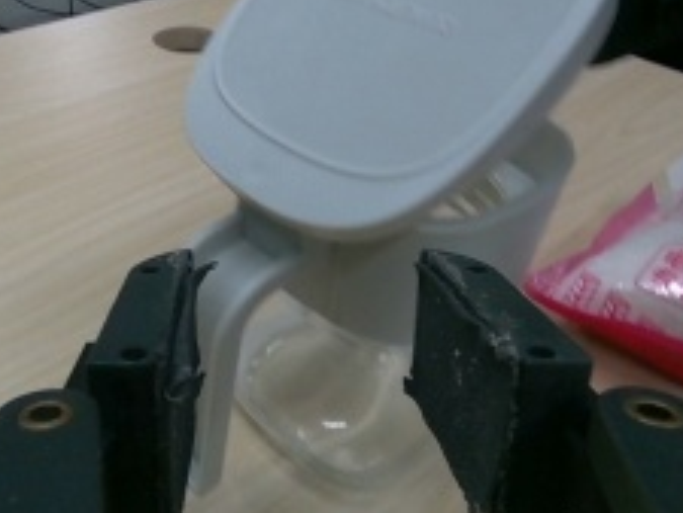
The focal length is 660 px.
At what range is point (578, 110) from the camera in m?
0.437

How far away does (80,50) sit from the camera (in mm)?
419

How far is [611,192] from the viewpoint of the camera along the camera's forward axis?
36.3 cm

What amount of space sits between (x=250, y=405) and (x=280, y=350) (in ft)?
0.099

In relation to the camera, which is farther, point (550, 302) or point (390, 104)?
point (550, 302)

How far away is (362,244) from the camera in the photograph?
0.145 metres

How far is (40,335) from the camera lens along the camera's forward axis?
230 mm

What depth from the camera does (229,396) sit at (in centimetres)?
15.0

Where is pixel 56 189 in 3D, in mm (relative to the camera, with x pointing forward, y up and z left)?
(298, 32, 136)

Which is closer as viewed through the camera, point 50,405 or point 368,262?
point 50,405

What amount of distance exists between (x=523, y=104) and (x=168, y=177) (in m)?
0.223

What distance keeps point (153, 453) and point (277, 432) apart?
14.1 cm

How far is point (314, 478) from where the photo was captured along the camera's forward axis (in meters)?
0.205

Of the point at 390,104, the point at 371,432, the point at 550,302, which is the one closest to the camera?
the point at 390,104

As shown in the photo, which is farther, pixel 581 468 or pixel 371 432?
pixel 371 432

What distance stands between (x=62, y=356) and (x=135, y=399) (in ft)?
0.561

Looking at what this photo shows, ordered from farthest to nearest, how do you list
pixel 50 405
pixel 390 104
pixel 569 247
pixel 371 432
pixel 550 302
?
pixel 569 247 > pixel 550 302 > pixel 371 432 > pixel 390 104 > pixel 50 405

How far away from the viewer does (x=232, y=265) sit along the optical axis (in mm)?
143

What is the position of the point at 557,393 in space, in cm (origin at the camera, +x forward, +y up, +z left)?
(7.6, -1.5, -2.3)

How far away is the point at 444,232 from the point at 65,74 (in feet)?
1.078

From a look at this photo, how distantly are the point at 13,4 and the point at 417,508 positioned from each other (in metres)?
1.933

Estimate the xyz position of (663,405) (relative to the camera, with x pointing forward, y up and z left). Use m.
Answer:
(0.073, -0.015, -0.033)

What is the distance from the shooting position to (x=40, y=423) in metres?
0.065
